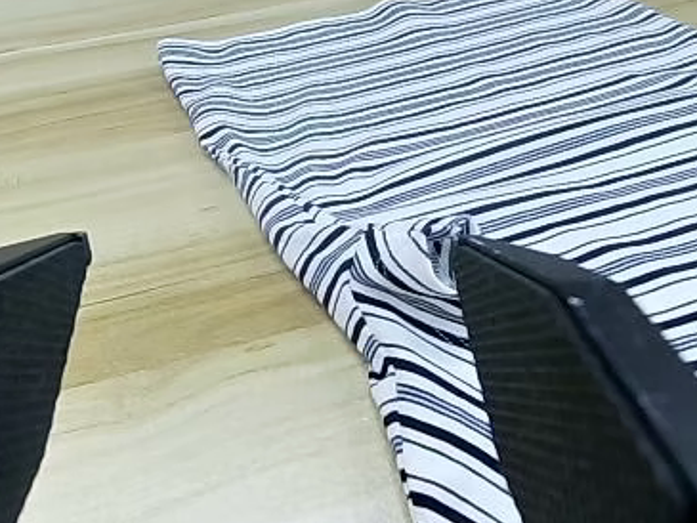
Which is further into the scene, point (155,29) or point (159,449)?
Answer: point (155,29)
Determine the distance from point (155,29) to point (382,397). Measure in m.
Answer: roughly 0.322 m
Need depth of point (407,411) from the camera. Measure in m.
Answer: roughly 0.181 m
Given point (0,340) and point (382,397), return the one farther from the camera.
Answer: point (382,397)
